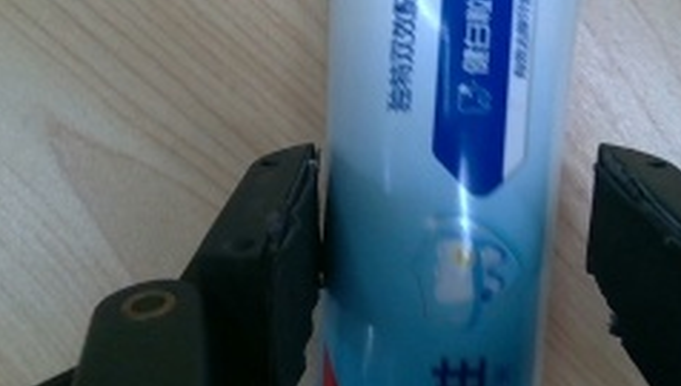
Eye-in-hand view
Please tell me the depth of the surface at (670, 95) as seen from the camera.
The depth is 115 mm.
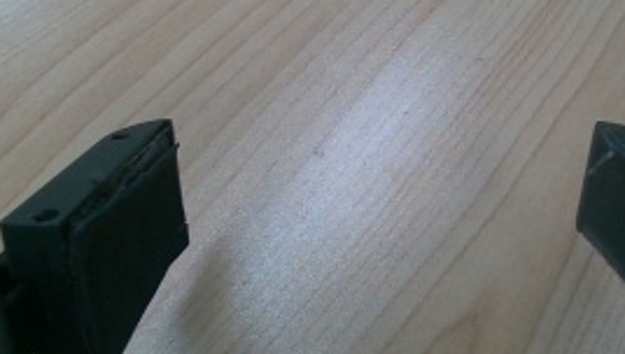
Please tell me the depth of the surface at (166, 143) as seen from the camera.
The depth is 97 mm.
